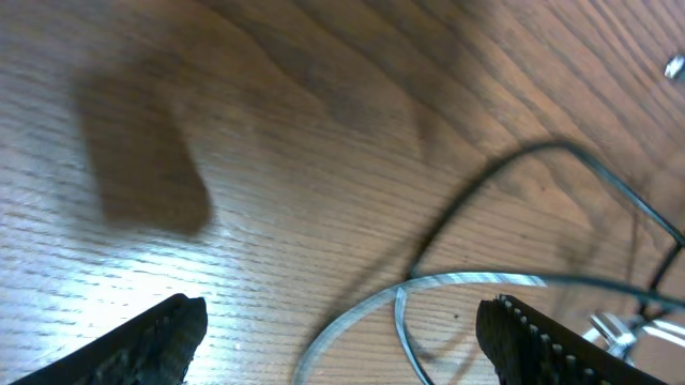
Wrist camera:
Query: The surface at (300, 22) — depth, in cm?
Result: About 10.5 cm.
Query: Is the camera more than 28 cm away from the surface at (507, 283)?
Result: No.
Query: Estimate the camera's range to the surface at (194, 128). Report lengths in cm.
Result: About 10.3 cm.
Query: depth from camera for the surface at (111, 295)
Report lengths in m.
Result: About 0.109 m.
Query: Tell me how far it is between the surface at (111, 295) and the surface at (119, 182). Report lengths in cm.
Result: About 3.8 cm.
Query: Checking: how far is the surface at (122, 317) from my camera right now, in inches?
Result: About 4.4 in.
